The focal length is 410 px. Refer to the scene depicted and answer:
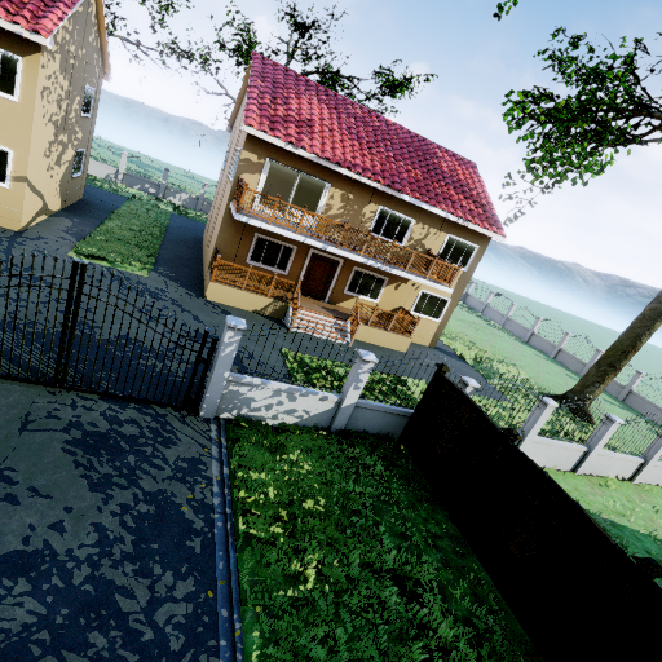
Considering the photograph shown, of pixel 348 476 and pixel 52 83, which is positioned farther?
pixel 52 83

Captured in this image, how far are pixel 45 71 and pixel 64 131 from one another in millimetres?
3857

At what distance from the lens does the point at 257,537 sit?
7003 mm

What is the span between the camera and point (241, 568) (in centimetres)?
647

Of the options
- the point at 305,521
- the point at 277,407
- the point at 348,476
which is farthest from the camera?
the point at 277,407

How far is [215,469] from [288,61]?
4185cm

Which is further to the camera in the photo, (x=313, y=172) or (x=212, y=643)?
(x=313, y=172)

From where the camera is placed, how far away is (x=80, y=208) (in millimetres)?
21996

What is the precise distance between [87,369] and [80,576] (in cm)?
542

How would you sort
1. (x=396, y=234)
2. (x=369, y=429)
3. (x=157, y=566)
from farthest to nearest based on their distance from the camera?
(x=396, y=234) > (x=369, y=429) > (x=157, y=566)

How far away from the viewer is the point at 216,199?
23.5 meters

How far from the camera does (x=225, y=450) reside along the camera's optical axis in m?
8.75

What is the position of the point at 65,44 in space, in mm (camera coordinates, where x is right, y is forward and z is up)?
(-10243, 15855, 10995)

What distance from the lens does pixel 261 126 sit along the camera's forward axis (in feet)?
53.1

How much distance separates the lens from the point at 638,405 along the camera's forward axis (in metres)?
28.0

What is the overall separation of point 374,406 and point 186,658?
278 inches

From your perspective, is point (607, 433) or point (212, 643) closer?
point (212, 643)

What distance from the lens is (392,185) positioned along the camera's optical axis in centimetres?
1864

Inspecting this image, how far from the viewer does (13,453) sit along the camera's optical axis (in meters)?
6.63

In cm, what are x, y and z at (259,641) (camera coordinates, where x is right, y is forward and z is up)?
(-98, 544, -423)

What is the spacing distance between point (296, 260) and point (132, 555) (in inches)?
591

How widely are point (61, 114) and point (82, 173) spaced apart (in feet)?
20.4

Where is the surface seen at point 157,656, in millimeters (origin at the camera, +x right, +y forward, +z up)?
(-2145, 4863, -4004)
